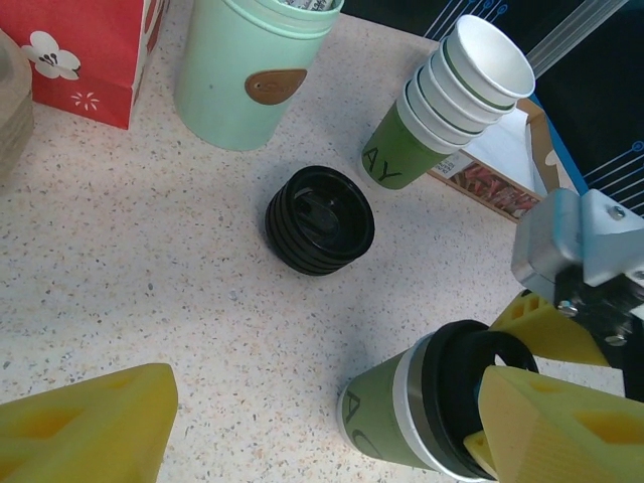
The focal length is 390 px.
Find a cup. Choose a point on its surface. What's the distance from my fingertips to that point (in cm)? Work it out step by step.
Where the fingertips would meet: at (327, 384), depth ≈ 9.3 cm
Cup: at (404, 150), depth ≈ 38.8 cm
Forward = object depth − fingertip depth = 38.8 − 9.3 = 29.5 cm
Right of the fingertips ≈ 8.0 cm
Down from the fingertips ≈ -12.4 cm
Total distance = √(forward² + right² + down²) = √(29.5² + 8.0² + (-12.4)²) = 33.0 cm
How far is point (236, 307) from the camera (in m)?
0.318
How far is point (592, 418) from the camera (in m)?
0.069
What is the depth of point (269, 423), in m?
0.290
